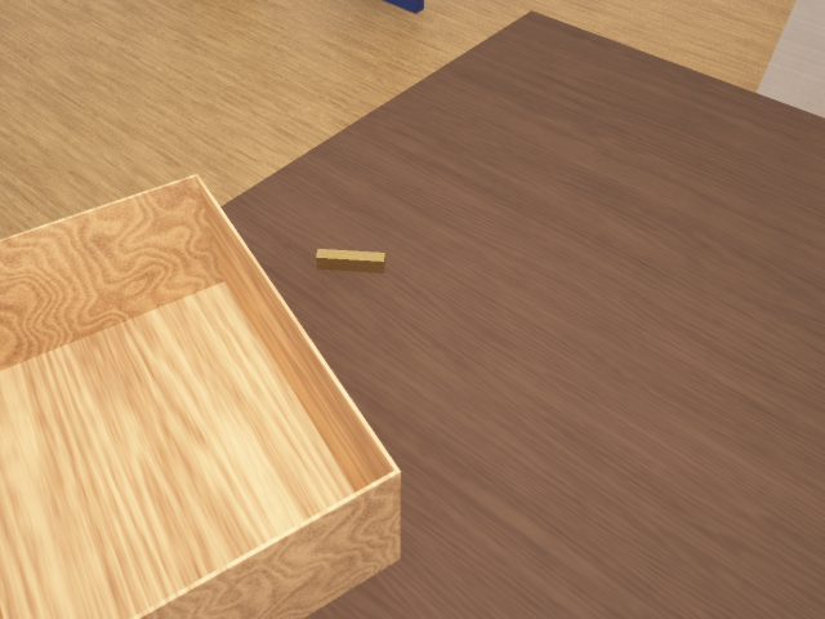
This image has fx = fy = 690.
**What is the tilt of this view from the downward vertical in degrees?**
41

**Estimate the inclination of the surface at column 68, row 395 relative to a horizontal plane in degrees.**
0

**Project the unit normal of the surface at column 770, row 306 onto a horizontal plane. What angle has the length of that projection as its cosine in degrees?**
90

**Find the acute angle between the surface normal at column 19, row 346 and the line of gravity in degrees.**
90

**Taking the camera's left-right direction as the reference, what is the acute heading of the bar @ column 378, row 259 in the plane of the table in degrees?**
4

